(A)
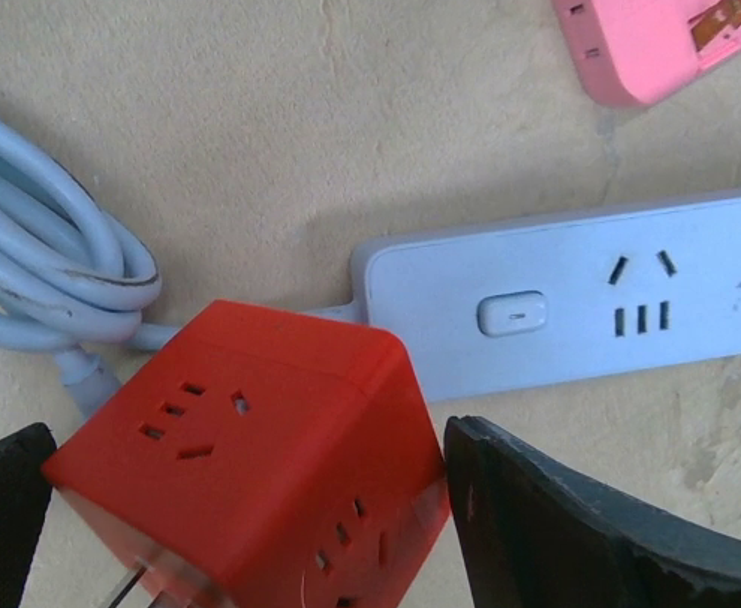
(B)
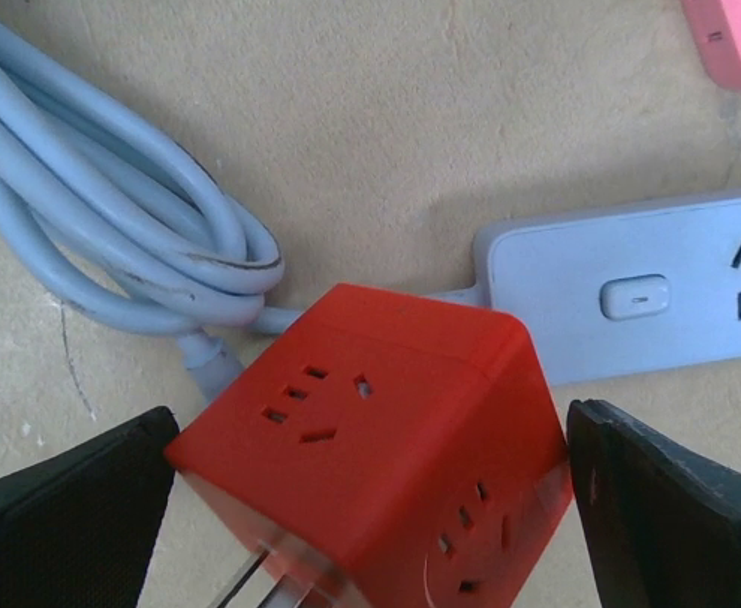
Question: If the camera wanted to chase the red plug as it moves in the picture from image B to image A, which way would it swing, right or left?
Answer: Left.

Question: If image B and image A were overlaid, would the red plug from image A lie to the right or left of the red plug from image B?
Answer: Left.

